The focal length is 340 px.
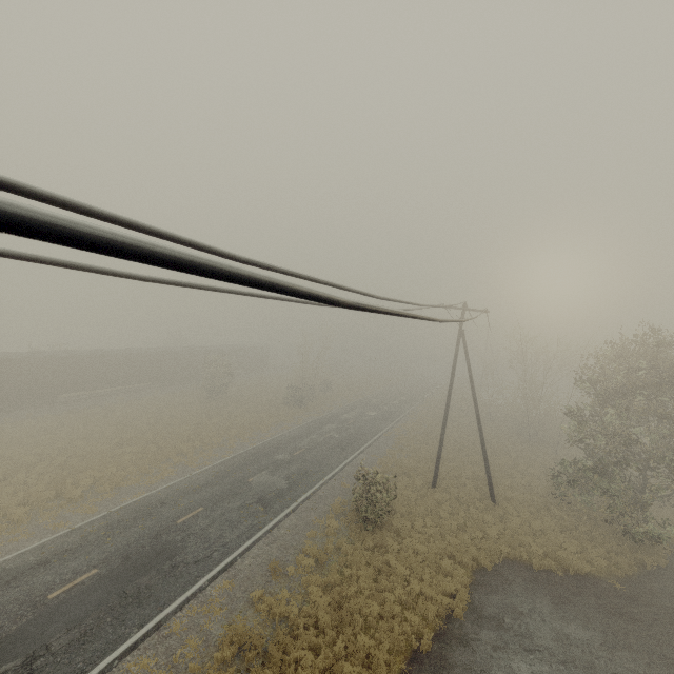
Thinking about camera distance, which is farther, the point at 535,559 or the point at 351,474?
the point at 351,474

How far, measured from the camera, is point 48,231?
80 cm

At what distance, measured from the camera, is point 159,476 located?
20.6 metres

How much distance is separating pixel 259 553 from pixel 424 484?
1183 centimetres

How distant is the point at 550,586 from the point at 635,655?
313 cm

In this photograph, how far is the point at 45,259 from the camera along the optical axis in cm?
289

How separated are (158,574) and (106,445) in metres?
15.3

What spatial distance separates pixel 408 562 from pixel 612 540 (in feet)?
38.9

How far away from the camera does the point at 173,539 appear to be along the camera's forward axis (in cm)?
1480

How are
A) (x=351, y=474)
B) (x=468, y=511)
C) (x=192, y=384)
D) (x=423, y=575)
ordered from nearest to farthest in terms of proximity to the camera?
(x=423, y=575) → (x=468, y=511) → (x=351, y=474) → (x=192, y=384)

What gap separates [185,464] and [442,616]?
17479 mm

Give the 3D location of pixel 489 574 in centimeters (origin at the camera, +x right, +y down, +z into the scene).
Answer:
(674, 1052, 1492)

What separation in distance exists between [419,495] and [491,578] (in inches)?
263

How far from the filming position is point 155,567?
13.2 metres

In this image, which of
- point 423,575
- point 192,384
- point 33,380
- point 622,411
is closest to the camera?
point 423,575

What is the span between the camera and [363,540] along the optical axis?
53.3 feet

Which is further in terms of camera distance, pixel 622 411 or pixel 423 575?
pixel 622 411

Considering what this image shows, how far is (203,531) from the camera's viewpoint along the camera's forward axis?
15547mm

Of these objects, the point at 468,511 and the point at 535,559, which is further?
the point at 468,511
